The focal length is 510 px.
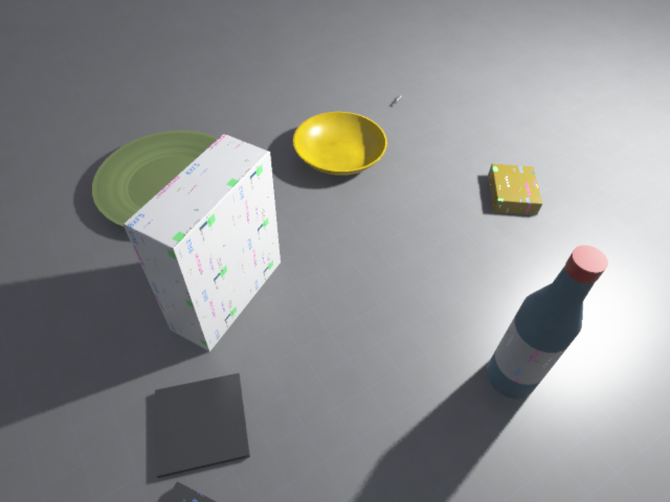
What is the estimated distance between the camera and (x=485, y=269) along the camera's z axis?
2.358ft

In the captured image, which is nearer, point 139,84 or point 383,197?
point 383,197

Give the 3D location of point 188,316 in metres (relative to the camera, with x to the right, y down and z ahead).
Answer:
(-0.166, 0.074, 0.575)

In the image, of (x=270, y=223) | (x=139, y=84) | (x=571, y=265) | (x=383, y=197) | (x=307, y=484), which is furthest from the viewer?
(x=139, y=84)

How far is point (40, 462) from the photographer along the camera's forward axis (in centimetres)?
54.0

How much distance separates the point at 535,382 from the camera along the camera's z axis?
564mm

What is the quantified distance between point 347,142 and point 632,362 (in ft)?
1.776

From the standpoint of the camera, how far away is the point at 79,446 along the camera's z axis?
1.810 feet

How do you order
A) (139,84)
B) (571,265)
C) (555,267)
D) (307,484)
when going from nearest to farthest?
(571,265)
(307,484)
(555,267)
(139,84)

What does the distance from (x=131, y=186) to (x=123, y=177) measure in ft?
0.079

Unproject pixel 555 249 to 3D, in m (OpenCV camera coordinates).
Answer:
(0.325, -0.002, 0.745)

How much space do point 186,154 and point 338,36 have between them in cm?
48.6

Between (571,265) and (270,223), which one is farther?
(270,223)

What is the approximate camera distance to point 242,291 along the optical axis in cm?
64.1

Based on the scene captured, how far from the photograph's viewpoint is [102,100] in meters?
0.947

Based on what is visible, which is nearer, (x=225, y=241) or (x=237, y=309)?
(x=225, y=241)

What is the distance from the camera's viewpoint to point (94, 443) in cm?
55.3

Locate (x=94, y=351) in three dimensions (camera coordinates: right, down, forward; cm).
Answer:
(-29.6, 12.4, 62.3)

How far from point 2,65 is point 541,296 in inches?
43.05

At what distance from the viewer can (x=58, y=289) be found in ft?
2.229

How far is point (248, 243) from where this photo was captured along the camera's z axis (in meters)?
0.603

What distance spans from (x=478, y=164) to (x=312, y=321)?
416mm

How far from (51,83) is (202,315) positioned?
69.5cm
